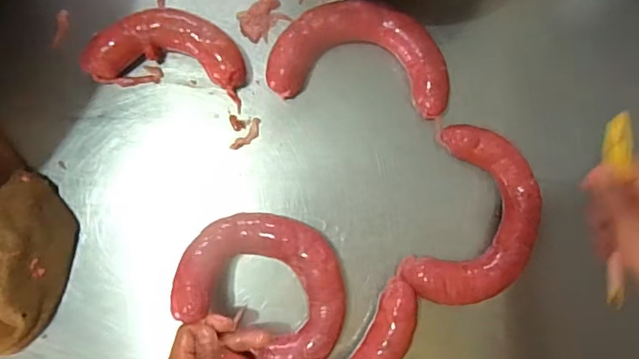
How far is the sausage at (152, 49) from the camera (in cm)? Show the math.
Endpoints: (84, 48), (247, 76)
Physical size: about 17.6 cm
Apparent size = sqrt((247 - 84)^2 + (76 - 48)^2) = 165 px
Focal length: about 500 px
Depth = focal length * physical size / apparent size = 500 * 17.6 / 165 = 53.3 cm
